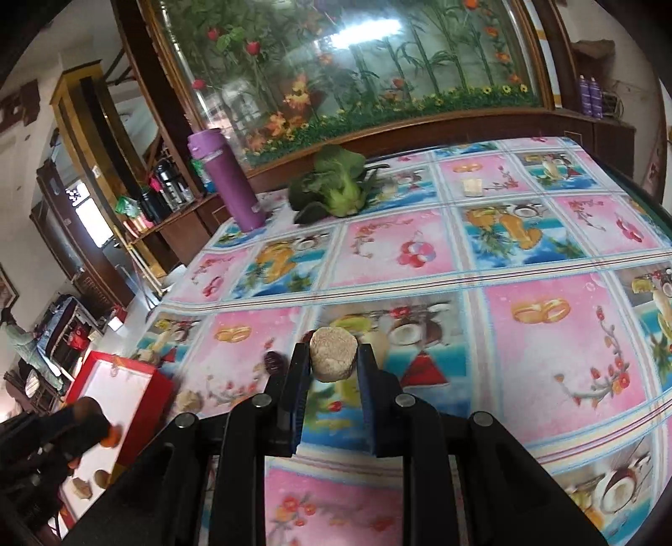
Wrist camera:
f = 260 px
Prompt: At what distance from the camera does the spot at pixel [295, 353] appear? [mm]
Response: About 109 mm

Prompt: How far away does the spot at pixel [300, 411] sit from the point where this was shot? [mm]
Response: About 79 mm

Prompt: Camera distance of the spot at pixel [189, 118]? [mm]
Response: About 1080 mm

